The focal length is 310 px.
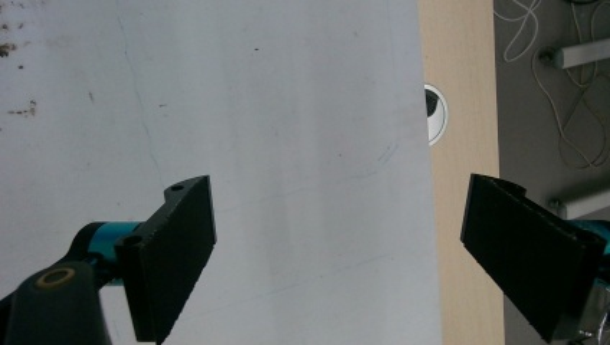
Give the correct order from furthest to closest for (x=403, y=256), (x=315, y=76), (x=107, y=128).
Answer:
(x=403, y=256)
(x=315, y=76)
(x=107, y=128)

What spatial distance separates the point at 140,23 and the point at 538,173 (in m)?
1.79

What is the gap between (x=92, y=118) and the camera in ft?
0.61

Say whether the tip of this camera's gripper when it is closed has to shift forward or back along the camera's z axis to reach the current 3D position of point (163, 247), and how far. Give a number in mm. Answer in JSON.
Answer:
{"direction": "back", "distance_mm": 41}

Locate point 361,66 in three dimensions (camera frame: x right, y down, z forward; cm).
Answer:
(4.3, -7.9, 23.3)

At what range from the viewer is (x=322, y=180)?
9.36 inches

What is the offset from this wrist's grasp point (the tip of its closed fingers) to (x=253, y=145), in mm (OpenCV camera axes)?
(-44, -25, 106)

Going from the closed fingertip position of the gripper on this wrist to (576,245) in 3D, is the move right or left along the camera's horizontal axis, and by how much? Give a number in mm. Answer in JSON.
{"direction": "right", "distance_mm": 47}

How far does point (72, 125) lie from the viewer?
0.18m

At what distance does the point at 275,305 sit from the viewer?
0.24 meters

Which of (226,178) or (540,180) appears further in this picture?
(540,180)

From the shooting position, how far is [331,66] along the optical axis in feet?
0.74

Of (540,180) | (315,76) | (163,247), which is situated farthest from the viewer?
(540,180)

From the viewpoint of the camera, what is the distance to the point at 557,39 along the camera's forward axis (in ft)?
4.58

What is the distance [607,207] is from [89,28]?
226.3cm

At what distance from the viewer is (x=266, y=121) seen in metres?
0.22

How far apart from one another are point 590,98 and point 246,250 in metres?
1.97

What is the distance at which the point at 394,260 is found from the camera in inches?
10.65

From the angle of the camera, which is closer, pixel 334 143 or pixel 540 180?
pixel 334 143

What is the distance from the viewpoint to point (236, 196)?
0.724 feet

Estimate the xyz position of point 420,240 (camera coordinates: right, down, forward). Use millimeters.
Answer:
(103, 61, 276)

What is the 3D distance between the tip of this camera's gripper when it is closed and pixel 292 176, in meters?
0.12

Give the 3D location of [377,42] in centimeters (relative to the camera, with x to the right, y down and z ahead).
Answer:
(5.5, -9.7, 23.4)

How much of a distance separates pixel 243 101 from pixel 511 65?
153.0 centimetres

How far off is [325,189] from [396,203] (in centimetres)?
6.5

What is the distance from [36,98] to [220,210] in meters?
0.12
